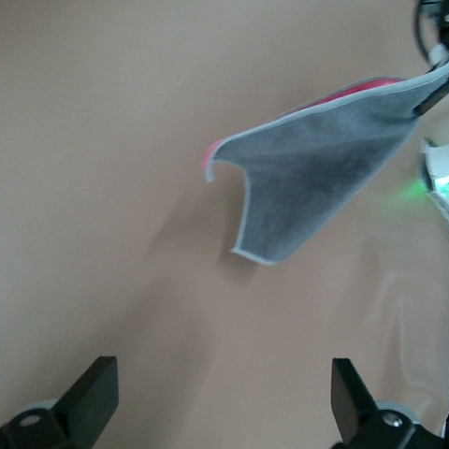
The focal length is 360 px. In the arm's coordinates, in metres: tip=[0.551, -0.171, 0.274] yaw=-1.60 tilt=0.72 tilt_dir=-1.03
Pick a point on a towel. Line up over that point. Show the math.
Towel: pixel (305, 161)
Going straight down, the gripper lands at: (83, 346)
Error right in the picture ≈ 0.195 m
Error up in the picture ≈ 0.208 m
Picture right, in the arm's axes = (cos(yaw), sin(yaw)) = (cos(-1.60), sin(-1.60)) = (-0.029, -1.000)
Picture up, in the arm's axes = (-sin(yaw), cos(yaw)) = (1.000, -0.029)
Move = error right × picture right + error up × picture up = 0.195 × (-0.029, -1.000) + 0.208 × (1.000, -0.029) = (0.202, -0.201) m
Target = tip + move = (0.551, -0.171) + (0.202, -0.201) = (0.753, -0.372) m
Distance to move = √(0.202² + (-0.201)²) = 0.285 m
Lined up to begin with (within 0.02 m)? 0.285 ≥ 0.02, so no
